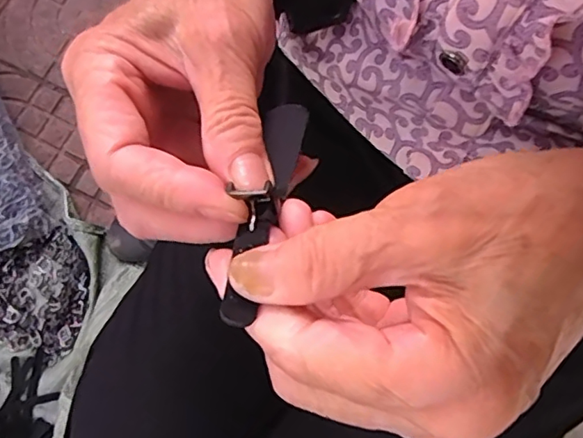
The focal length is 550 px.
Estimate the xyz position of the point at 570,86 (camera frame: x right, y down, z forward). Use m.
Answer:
(0.104, -0.050, 0.212)

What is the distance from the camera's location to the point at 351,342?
0.153 meters

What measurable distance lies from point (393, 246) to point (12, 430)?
669 millimetres

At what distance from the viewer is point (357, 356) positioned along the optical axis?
149 millimetres

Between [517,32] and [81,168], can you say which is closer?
[517,32]

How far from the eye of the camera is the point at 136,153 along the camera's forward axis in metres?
0.181

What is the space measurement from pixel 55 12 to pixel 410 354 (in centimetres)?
83.6

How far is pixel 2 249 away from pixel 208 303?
0.494 m

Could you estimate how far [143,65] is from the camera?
19.5cm

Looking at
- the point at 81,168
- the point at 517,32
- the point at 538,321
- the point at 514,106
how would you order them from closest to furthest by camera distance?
the point at 538,321 < the point at 517,32 < the point at 514,106 < the point at 81,168

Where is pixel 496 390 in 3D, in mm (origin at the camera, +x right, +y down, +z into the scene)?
(49, 41, 136)

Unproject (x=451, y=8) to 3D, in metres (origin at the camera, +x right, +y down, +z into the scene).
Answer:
(0.059, -0.078, 0.207)

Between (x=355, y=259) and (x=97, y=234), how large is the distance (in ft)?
2.021

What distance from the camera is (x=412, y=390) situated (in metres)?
0.141

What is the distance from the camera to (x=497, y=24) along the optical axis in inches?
7.81

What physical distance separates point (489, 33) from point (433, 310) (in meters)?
0.110

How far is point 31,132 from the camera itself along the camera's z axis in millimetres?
765

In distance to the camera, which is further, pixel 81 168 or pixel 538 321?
pixel 81 168

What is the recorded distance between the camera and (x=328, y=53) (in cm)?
30.6

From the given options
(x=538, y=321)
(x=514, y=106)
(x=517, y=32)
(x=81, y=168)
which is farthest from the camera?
(x=81, y=168)

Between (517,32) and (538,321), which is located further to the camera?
(517,32)

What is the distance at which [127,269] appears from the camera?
0.709 meters
